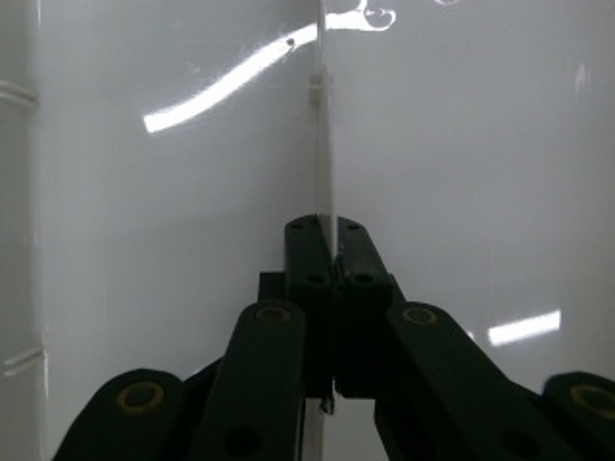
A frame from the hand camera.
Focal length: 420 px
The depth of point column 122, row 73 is 0.120 m.
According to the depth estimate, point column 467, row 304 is 0.135 m from the camera.
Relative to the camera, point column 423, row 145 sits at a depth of 0.128 m.
